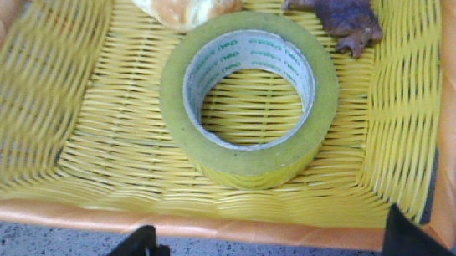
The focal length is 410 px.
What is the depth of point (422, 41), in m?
0.273
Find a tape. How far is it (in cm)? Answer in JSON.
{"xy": [231, 43], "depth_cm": 27.4}
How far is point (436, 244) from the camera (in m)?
0.095
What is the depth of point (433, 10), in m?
0.269
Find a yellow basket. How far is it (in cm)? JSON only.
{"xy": [94, 161], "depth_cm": 28.6}
